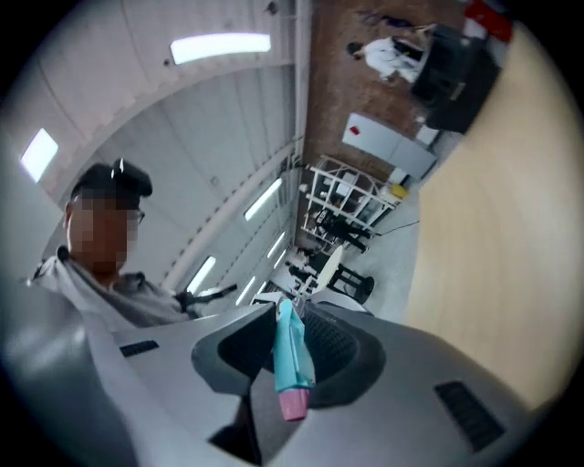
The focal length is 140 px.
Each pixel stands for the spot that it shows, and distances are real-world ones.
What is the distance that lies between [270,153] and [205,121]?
5.544ft

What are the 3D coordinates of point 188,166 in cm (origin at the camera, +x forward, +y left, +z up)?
(141.0, 128.9, 89.8)

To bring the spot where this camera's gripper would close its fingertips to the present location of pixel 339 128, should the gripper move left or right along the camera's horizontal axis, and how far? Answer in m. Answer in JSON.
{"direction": "right", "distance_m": 1.015}

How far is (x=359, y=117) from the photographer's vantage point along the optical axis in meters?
1.574

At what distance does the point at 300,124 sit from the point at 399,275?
3.160 m

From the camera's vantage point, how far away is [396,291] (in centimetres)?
136.4

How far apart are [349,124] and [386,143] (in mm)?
651

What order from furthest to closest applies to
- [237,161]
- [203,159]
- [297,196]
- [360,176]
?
[297,196] → [360,176] → [237,161] → [203,159]

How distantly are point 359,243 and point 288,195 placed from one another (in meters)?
2.499

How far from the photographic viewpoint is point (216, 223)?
224.6 centimetres

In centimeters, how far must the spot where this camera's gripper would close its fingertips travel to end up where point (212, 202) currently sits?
247.1

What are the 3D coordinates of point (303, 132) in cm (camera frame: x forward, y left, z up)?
(262.5, -28.9, 231.0)

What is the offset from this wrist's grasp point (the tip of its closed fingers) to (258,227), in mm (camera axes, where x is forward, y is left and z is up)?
(4006, 948, 345)

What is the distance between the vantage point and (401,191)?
2219 millimetres

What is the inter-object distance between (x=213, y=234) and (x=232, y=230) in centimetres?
76.1

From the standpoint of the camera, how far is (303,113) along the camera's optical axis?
2185 mm

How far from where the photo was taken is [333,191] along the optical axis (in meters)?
3.261

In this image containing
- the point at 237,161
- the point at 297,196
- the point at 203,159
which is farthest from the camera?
the point at 297,196

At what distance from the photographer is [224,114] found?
138.9cm

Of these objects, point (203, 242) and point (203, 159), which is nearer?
point (203, 159)

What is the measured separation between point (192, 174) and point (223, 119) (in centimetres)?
85.8

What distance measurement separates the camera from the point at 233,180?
7.437ft

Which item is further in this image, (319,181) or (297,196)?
(297,196)

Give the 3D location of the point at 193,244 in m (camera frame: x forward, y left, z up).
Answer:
(2.061, 1.623, -0.129)

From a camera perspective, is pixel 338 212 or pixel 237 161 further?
pixel 338 212

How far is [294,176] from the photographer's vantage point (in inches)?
149.62

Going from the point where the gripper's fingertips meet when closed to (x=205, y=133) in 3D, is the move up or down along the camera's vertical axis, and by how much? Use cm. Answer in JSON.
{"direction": "up", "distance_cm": 136.5}
